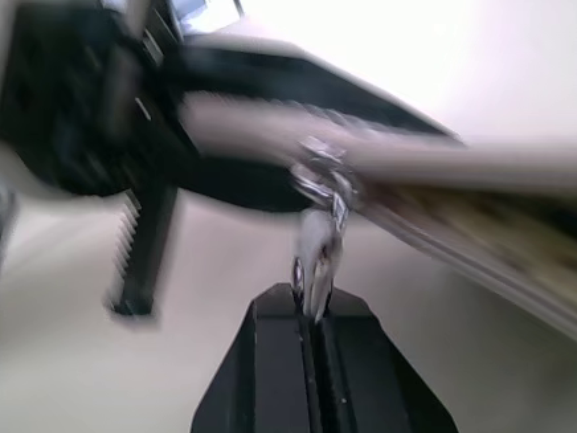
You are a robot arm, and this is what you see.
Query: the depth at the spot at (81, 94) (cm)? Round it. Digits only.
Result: 13
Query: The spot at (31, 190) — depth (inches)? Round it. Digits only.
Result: 5
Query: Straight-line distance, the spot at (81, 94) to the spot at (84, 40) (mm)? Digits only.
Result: 13
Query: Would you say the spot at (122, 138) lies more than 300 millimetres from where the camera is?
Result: no
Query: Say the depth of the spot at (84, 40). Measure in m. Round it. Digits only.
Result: 0.12
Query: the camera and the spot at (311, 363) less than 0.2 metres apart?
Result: yes
